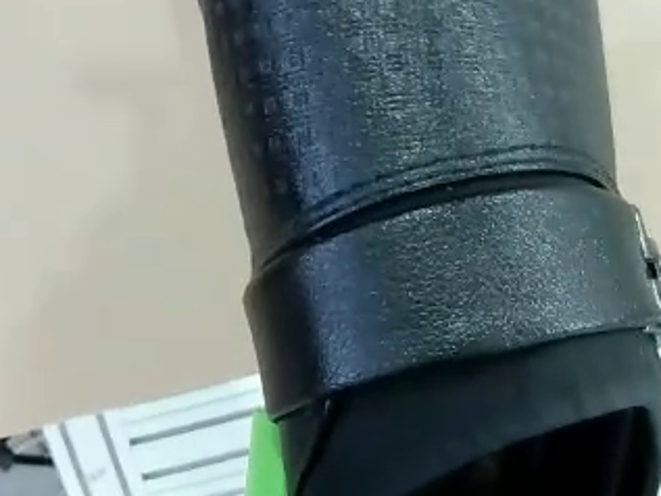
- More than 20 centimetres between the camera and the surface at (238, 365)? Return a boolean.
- True
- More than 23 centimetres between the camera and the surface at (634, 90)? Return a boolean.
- True
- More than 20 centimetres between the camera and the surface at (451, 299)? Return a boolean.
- False
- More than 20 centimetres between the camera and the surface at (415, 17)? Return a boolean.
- False
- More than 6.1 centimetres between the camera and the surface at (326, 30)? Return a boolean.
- True
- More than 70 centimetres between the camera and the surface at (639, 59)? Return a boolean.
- False
